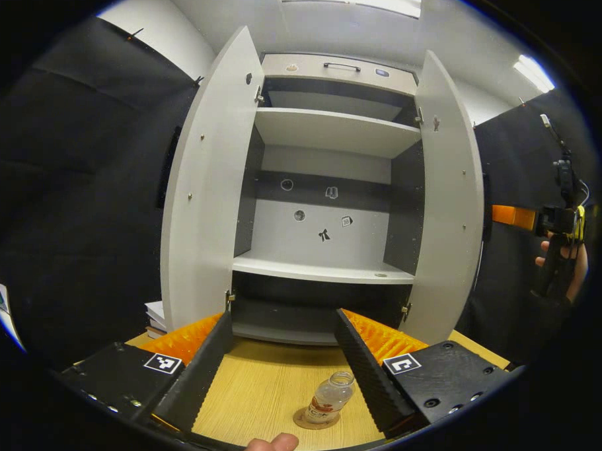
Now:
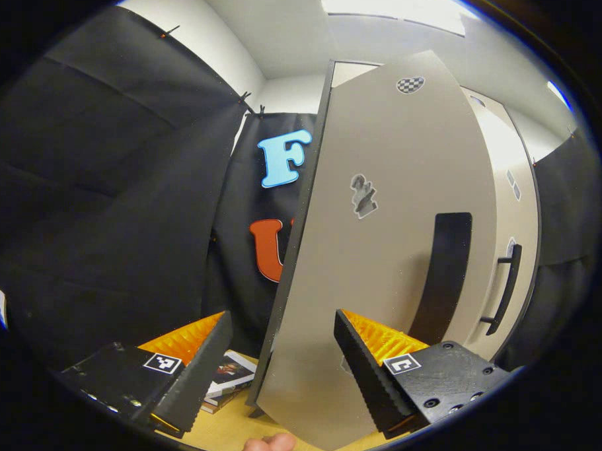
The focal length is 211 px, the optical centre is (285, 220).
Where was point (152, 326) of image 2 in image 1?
[135, 286]
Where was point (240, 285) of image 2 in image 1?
hidden
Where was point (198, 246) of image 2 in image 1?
hidden
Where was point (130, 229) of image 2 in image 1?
[110, 200]
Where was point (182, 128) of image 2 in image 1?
[146, 113]
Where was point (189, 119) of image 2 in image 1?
[151, 105]
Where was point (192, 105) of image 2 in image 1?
[153, 93]
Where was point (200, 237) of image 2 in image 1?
hidden
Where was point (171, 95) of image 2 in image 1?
[136, 87]
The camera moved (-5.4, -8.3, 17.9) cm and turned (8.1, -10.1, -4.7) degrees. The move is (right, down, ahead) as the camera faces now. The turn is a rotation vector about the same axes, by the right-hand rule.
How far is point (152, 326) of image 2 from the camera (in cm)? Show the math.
In image 1: (135, 286)
Lens distortion: too large to triangulate
Depth ≈ 60.9 cm
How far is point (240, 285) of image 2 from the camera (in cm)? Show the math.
In image 1: hidden, so can't triangulate
Depth ≈ 86.2 cm
